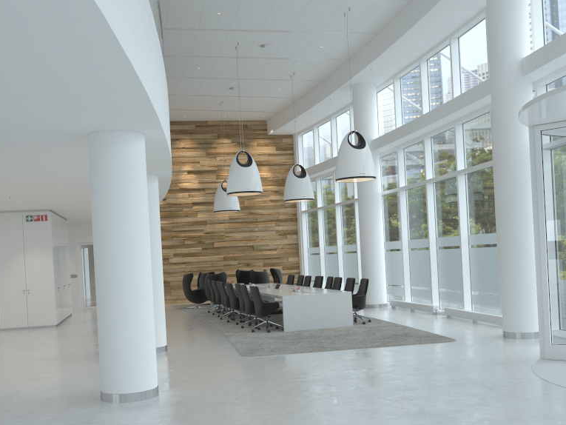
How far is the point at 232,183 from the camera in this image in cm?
1557

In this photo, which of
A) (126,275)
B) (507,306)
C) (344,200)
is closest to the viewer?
(126,275)

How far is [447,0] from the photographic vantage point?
41.2 feet

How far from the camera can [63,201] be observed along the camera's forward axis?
608 inches

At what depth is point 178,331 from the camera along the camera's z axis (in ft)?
47.5

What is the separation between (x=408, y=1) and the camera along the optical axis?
46.0 ft

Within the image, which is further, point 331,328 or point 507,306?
point 331,328

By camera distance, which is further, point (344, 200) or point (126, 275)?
point (344, 200)

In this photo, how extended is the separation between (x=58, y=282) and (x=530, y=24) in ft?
43.8

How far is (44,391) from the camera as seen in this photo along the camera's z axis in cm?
822

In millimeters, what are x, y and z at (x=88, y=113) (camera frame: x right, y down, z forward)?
(-1956, -988, 6661)

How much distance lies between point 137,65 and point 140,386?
3.76m

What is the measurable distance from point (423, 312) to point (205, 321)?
542 centimetres

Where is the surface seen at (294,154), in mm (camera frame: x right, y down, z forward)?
(448, -2198, 25228)

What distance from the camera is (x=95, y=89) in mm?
5786

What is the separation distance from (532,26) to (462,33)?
9.81 ft

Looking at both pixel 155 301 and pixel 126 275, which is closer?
pixel 126 275

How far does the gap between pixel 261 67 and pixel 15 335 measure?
939 cm

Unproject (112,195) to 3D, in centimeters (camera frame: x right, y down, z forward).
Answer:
(-194, -19, 746)

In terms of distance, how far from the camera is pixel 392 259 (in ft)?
60.2

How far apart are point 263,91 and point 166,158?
37.3 ft

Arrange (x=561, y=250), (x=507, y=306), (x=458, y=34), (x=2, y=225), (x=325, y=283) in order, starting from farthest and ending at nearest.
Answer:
(x=325, y=283), (x=2, y=225), (x=458, y=34), (x=507, y=306), (x=561, y=250)

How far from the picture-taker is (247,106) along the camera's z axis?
22653mm
